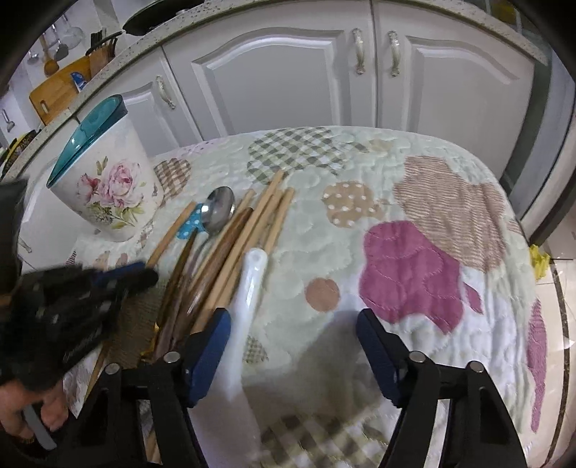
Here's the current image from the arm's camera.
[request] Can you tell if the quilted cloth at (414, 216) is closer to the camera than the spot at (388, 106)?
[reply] yes
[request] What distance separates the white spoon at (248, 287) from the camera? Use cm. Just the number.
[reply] 13.2
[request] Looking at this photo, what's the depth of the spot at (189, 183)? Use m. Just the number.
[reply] 0.226
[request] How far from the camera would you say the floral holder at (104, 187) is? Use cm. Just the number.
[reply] 14.4
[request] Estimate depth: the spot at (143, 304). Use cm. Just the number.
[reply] 15.3
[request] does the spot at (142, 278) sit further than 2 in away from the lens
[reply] yes
